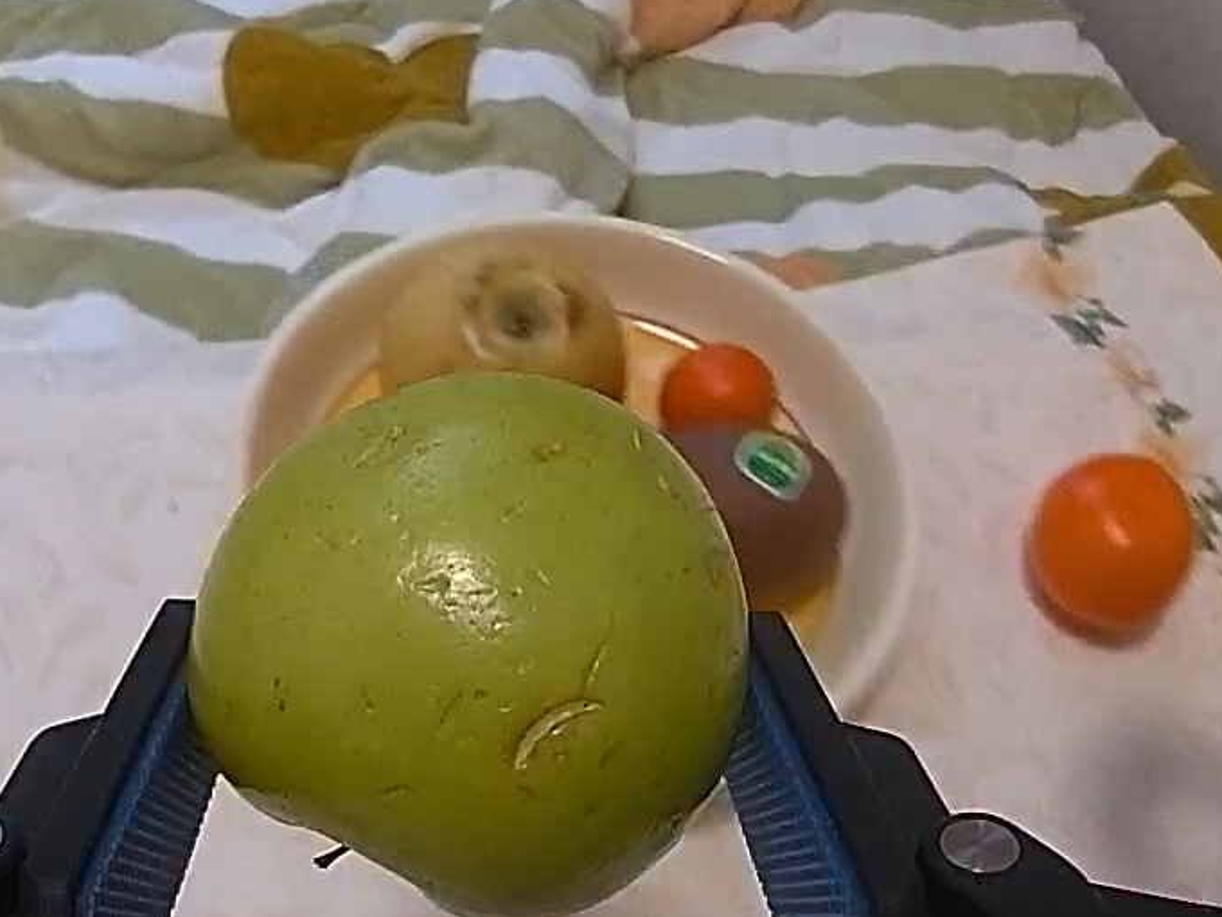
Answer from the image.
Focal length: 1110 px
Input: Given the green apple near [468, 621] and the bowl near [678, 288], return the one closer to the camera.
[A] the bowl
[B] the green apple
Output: [B]
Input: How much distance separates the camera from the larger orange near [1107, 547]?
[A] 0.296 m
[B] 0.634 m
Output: [A]
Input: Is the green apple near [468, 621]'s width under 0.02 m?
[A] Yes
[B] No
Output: [B]
